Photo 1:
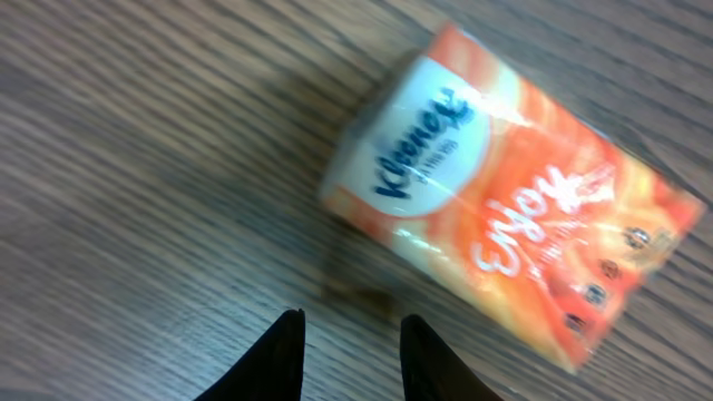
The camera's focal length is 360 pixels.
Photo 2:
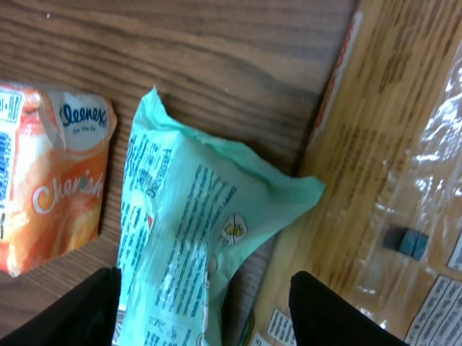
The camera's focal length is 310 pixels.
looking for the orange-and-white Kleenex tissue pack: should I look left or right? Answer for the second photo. left
